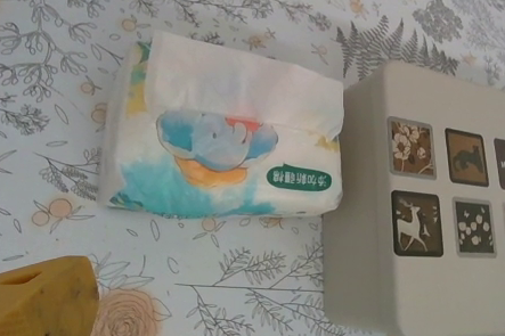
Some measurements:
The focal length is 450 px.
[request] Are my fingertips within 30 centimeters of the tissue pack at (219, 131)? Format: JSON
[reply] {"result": true}
